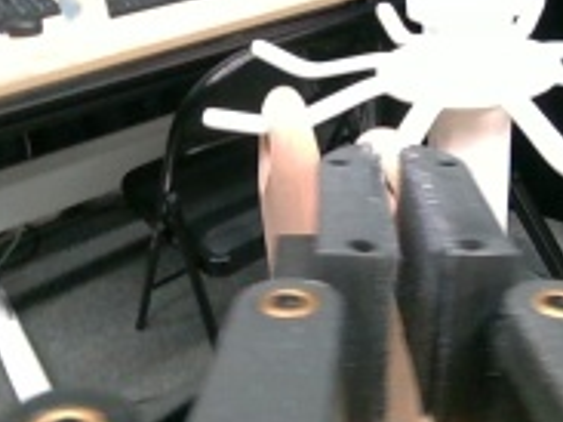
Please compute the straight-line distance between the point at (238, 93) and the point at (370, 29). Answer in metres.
Estimated: 0.33m.
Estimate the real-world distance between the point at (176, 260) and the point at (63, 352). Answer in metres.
It comes to 0.38m.
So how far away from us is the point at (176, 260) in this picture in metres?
It's roughly 1.87m from the lens.
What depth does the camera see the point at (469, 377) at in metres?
Around 0.09m.
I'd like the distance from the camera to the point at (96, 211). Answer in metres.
Maybe 2.21m.
